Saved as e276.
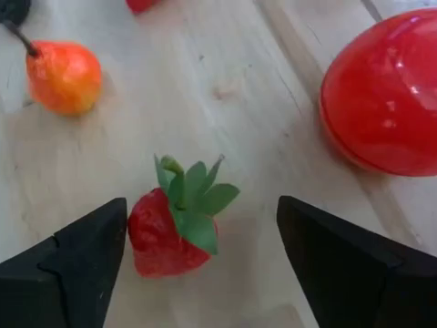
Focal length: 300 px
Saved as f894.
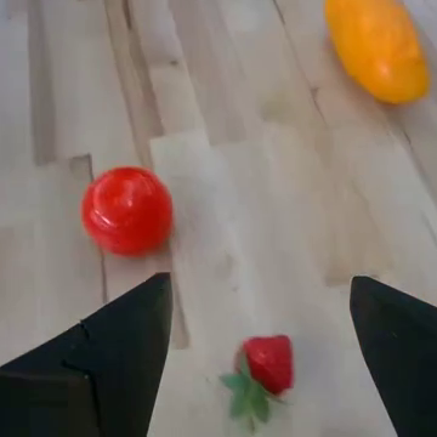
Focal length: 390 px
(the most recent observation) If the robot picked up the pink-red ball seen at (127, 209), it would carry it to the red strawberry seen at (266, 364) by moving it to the right in the frame.
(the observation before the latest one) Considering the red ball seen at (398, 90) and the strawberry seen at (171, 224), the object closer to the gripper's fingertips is the strawberry.
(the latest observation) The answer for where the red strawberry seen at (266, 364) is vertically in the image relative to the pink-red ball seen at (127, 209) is down.
